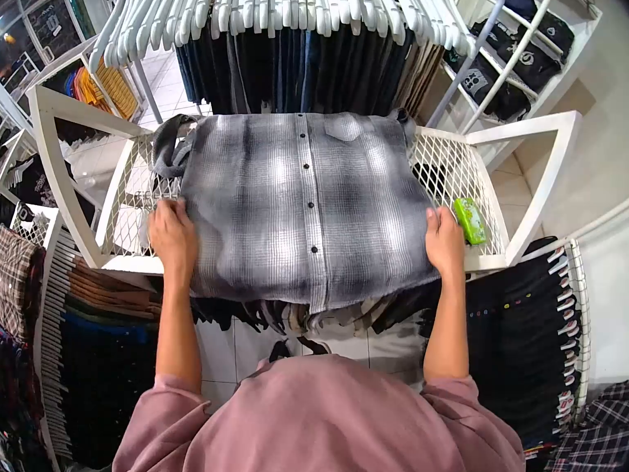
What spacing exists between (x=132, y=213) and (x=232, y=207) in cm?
64.1

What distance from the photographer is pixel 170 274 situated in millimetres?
362

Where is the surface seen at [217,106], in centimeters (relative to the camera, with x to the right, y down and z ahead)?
(-59.8, -80.2, 133.0)

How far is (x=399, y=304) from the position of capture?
70.7cm

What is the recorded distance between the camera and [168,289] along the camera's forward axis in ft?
1.169

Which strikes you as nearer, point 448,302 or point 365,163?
point 448,302

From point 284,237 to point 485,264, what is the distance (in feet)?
1.470

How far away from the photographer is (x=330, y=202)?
48.6 cm

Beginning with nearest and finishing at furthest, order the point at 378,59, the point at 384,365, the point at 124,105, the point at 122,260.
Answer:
the point at 122,260, the point at 378,59, the point at 384,365, the point at 124,105

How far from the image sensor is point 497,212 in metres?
0.535

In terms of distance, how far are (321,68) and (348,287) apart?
1245 mm

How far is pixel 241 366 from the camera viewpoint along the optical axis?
1293 mm

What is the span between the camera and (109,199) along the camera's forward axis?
44.8 cm

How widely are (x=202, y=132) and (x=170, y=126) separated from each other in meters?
0.102

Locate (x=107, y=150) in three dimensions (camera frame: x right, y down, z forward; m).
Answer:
(-1.951, -0.807, 1.682)

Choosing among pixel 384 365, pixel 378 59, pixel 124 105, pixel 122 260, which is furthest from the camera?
pixel 124 105

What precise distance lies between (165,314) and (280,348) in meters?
1.128

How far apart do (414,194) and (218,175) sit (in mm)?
399

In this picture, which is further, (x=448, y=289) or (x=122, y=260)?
(x=122, y=260)

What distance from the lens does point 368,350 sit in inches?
54.86

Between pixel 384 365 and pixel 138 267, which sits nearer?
pixel 138 267

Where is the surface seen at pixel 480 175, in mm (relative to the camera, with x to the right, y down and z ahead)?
(457, -165, 571)

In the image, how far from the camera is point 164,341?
0.330 metres
